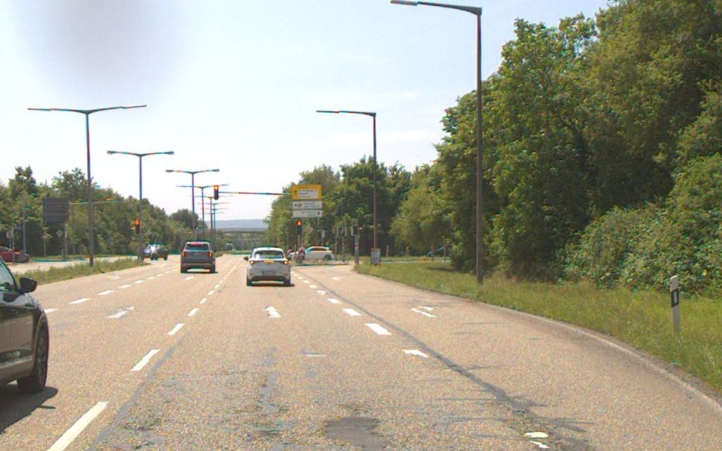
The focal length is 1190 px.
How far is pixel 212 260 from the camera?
2629 inches

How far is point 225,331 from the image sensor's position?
816 inches

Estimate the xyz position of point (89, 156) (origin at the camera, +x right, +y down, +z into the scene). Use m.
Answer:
(-15.66, -3.79, 68.26)

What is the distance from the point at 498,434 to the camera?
31.2 ft

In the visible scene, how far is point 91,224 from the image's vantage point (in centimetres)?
6817

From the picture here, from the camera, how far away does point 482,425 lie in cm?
1013

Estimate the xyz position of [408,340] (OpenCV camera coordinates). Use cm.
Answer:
(74, 172, 1865)

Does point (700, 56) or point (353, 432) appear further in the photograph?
point (700, 56)

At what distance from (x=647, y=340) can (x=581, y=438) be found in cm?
867

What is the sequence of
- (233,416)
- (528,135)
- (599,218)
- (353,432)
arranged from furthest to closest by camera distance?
(528,135) → (599,218) → (233,416) → (353,432)

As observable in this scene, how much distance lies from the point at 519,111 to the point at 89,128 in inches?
1065

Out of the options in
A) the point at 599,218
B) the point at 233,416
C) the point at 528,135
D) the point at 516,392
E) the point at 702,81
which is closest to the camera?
the point at 233,416

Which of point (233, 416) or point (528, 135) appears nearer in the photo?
point (233, 416)

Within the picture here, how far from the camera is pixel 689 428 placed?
9945 mm

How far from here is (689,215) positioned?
32.8 meters

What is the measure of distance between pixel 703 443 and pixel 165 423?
14.3 feet

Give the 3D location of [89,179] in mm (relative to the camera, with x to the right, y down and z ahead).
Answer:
(-15616, -2497, 68183)

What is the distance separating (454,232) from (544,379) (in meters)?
49.4

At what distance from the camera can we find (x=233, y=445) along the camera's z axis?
909cm

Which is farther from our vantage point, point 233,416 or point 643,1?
point 643,1

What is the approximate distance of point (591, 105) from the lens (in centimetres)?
4737

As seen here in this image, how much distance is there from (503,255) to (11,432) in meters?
43.6

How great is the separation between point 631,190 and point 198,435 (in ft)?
129
